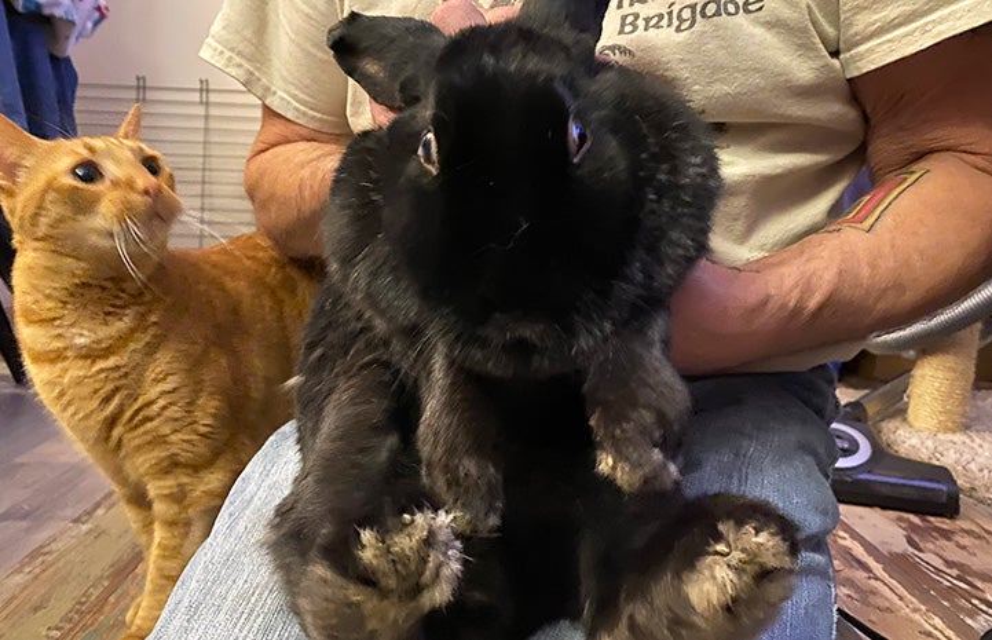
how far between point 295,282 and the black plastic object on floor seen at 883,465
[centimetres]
about 67.6 centimetres
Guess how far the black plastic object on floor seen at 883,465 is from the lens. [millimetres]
about 1468 millimetres
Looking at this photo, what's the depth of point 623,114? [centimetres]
about 59.8 centimetres
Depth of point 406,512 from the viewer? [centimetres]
about 57.0 centimetres
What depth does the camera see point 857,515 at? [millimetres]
about 1413 millimetres
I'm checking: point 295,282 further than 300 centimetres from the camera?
no
